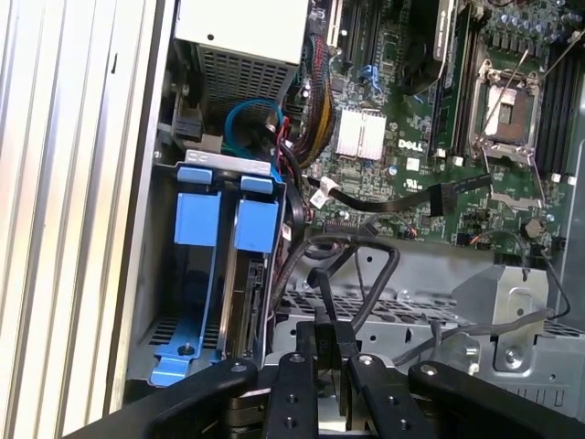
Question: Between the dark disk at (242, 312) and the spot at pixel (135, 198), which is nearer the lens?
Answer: spot at pixel (135, 198)

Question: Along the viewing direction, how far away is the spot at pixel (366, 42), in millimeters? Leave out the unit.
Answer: 337

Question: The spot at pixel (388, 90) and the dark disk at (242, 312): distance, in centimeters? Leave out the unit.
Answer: 25.8

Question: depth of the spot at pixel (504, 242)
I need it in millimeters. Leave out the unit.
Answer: 375

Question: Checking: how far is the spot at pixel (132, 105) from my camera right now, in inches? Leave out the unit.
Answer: 6.4

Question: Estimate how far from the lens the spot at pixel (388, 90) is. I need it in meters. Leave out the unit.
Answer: 0.344

